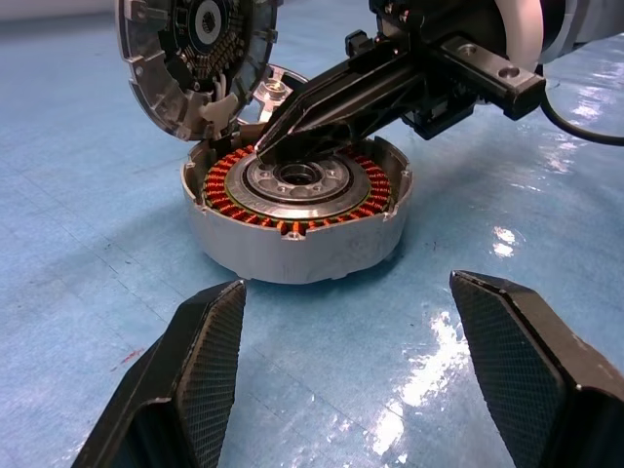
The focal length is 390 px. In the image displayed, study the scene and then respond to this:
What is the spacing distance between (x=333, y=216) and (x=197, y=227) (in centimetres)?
4.9

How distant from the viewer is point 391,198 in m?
0.156

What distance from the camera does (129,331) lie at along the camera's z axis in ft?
0.432

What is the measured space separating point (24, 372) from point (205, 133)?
0.104m

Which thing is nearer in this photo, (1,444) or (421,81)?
(1,444)

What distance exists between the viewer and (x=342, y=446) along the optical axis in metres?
0.107

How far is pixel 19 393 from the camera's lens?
11.3 cm

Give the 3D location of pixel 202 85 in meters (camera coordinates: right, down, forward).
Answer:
(-0.043, -0.059, 0.150)

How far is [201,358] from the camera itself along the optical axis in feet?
0.231

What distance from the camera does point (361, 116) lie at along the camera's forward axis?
150 mm

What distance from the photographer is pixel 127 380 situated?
2.59 inches

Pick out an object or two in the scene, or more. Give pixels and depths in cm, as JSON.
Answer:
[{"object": "dark lid", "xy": [195, 49], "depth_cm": 14.0}, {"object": "motor housing", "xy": [297, 219], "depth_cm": 13.6}]

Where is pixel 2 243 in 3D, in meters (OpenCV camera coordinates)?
(-0.131, 0.003, 0.160)

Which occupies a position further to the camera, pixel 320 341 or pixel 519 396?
pixel 320 341

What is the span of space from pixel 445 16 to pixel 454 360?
12.3cm

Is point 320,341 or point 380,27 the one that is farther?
point 380,27

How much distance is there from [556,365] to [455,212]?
140 millimetres

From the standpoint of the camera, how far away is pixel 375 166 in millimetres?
167
